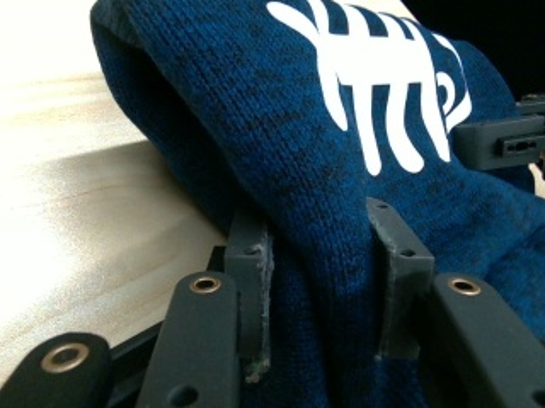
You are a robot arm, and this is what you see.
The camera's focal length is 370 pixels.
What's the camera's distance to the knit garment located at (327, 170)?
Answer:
0.078 meters
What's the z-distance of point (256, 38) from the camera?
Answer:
0.078 meters
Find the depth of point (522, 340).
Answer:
0.054 meters
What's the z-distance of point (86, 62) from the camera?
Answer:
0.132 meters
